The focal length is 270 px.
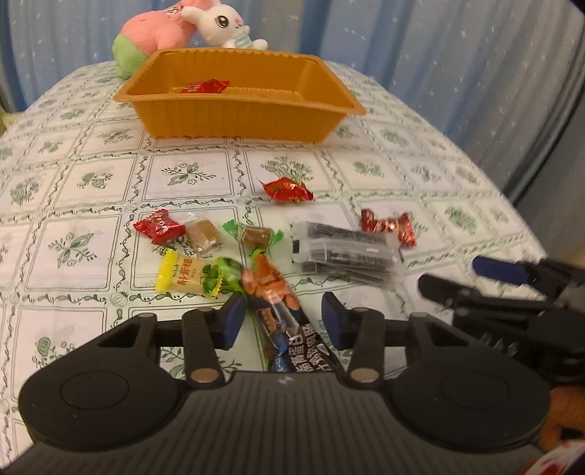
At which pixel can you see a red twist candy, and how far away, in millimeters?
(387,228), 222 millimeters

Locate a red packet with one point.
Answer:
[158, 230]

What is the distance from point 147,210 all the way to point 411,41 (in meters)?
0.901

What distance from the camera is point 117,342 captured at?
2.87 inches

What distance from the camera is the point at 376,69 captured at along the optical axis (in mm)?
761

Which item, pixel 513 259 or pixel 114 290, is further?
pixel 513 259

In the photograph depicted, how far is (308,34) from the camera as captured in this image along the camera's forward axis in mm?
666

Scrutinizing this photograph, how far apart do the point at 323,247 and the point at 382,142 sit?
251 mm

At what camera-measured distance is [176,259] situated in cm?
17.2

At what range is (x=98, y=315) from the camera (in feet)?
0.467

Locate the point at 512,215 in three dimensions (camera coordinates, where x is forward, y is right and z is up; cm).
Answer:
(31.5, 35.3, 2.5)

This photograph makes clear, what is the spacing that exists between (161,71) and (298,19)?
1.507ft

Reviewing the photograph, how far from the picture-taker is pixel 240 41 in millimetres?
436

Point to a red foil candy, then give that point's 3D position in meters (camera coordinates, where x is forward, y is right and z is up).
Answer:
(288, 190), at (0.227, 0.003, 0.034)

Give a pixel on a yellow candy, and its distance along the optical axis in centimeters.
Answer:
(181, 277), 16.4 centimeters

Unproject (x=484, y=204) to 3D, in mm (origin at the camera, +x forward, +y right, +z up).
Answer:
(314, 285, 38)

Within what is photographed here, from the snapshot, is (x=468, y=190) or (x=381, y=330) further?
(x=468, y=190)

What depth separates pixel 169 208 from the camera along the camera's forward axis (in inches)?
8.43

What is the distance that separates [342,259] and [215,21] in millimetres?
480

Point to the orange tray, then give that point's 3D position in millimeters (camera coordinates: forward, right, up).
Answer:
(238, 113), at (262, -49, 122)

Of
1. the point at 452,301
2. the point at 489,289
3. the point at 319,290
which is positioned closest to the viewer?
the point at 452,301

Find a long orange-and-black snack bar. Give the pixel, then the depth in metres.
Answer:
(272, 292), 0.148 metres

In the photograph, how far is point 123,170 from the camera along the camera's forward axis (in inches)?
9.25
